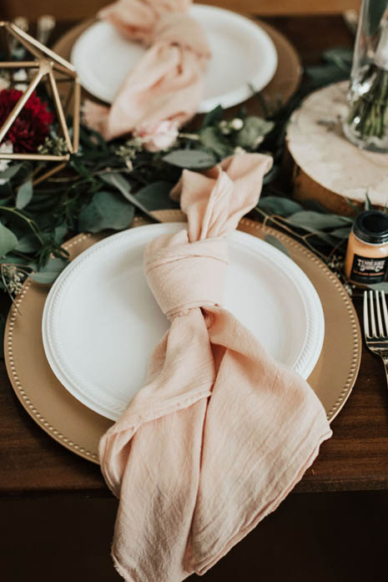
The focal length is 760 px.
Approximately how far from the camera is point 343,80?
127 centimetres

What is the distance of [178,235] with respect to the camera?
3.09ft

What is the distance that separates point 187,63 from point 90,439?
69 cm

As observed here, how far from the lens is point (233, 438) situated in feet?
2.60

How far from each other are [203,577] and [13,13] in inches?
78.4

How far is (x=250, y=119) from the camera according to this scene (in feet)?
3.77

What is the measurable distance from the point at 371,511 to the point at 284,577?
217mm

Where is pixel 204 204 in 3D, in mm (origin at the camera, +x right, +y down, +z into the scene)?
(13, -112, 987)

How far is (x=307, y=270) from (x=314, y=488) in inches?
11.5

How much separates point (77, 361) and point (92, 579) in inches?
24.7

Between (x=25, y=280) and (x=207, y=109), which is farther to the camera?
(x=207, y=109)

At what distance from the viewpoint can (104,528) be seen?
1408 millimetres

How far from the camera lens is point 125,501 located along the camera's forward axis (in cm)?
77

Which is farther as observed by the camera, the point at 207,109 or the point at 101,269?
the point at 207,109

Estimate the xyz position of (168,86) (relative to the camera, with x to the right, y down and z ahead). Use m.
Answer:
(-0.04, -0.33, 1.22)

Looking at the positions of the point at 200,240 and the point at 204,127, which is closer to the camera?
the point at 200,240

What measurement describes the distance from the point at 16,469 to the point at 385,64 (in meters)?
0.69

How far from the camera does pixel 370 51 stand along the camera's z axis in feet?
3.43

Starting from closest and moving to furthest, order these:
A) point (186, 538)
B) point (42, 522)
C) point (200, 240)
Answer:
point (186, 538) < point (200, 240) < point (42, 522)

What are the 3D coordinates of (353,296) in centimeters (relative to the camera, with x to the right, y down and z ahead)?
(21, 1, 100)

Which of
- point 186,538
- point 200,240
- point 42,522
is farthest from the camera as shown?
point 42,522

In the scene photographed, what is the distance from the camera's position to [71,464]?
2.68ft

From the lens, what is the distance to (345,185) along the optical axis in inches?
41.8
